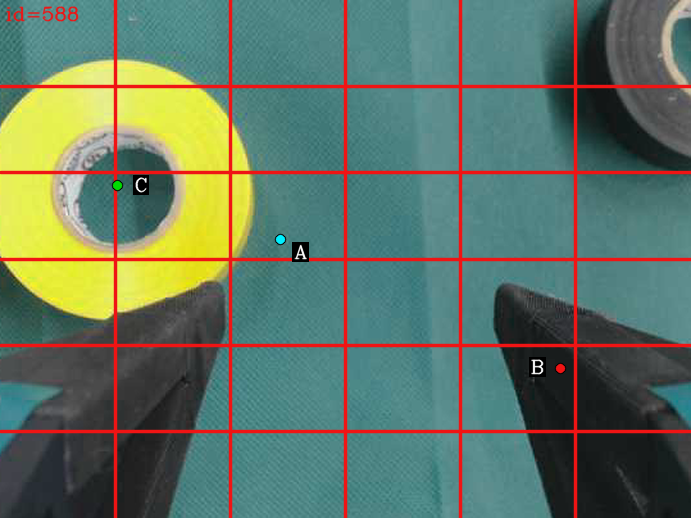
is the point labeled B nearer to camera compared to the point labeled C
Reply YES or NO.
YES

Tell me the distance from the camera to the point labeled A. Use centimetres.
approximately 24.7 centimetres

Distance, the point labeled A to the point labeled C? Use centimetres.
approximately 5.1 centimetres

